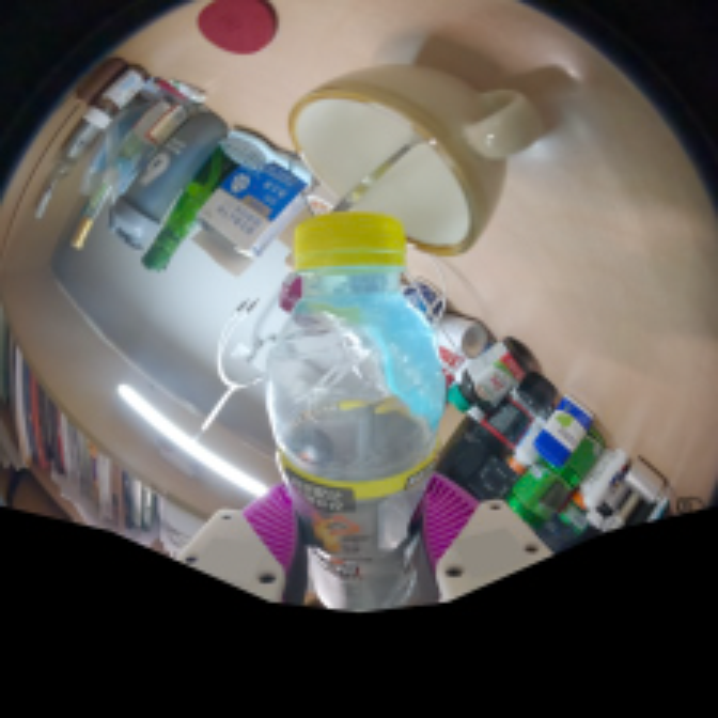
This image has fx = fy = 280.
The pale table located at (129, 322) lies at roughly 51.5 centimeters from the camera.
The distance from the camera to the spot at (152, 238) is 32.5 centimeters.
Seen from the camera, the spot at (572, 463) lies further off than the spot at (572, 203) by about 20.6 centimeters.
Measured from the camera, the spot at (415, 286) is 40.3 centimeters away.
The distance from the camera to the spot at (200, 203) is 34.9 centimeters.
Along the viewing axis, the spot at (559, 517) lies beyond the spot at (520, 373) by 8.5 centimeters.
